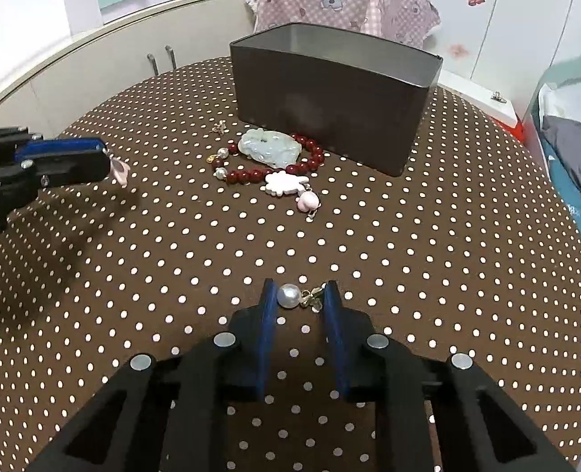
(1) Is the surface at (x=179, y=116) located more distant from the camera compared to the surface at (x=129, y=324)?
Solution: Yep.
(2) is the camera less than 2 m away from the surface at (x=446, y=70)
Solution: Yep.
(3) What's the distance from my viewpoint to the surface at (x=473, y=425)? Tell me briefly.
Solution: 0.042 m.
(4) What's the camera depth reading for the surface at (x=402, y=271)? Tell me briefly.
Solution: About 0.136 m.
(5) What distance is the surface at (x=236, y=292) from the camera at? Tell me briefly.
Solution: Around 0.131 m.
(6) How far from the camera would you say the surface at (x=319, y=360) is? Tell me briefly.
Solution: Estimated at 0.112 m.
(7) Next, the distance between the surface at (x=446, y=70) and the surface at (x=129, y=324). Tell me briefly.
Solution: About 1.678 m, straight-line.
